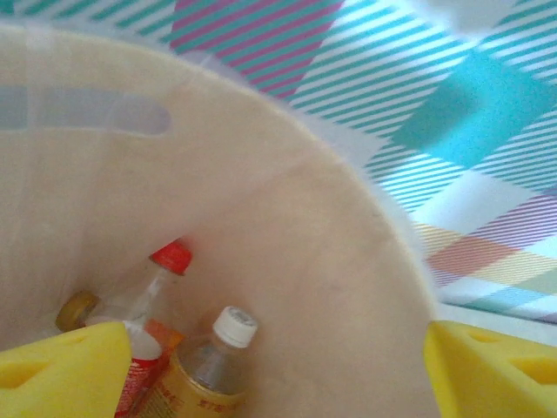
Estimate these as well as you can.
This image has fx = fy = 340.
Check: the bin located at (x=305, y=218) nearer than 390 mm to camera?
yes

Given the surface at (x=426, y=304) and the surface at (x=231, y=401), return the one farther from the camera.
surface at (x=231, y=401)

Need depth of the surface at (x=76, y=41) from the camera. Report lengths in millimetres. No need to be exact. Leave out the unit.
144

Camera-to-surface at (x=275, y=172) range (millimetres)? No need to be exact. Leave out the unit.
180

